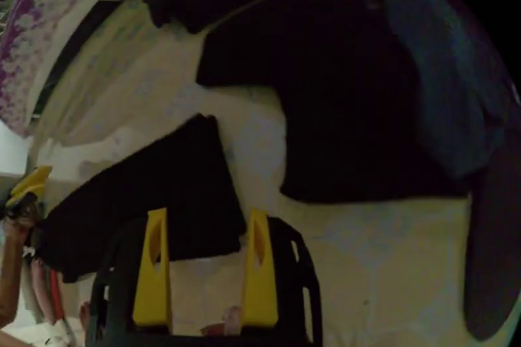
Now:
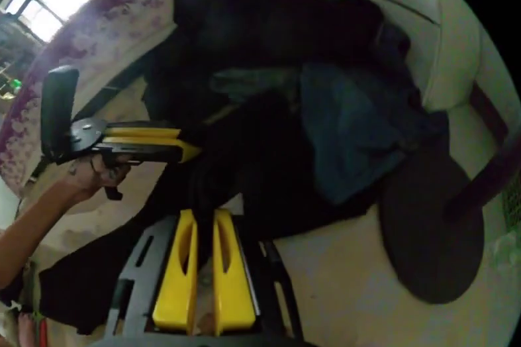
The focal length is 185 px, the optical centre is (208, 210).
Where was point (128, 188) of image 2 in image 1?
[130, 111]
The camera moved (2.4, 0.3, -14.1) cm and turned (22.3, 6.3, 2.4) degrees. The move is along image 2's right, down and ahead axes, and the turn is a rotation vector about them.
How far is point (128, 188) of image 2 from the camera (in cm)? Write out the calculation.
In image 1: (130, 111)
Lens distortion: too large to triangulate
Depth by eye ≈ 52.9 cm
